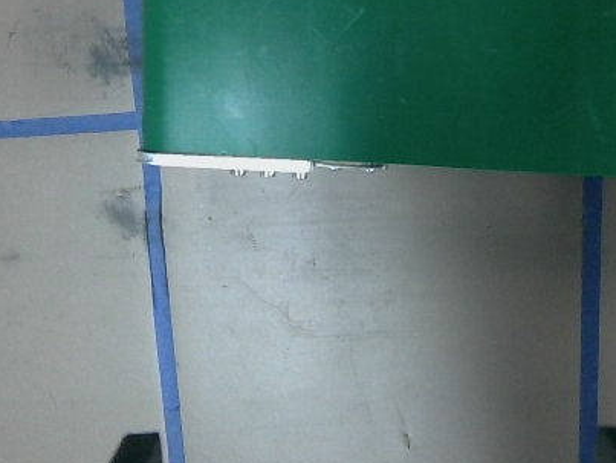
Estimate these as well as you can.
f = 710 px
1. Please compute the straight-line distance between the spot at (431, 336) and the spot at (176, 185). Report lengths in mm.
approx 168 millimetres
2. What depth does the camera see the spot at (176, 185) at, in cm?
Roughly 40.0 centimetres.
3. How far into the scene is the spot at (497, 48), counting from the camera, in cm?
Maybe 29.6 centimetres.
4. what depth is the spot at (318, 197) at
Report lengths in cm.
Roughly 39.3 centimetres from the viewpoint.
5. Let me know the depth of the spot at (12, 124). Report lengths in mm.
Close to 401 millimetres.
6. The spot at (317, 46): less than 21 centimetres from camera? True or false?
False
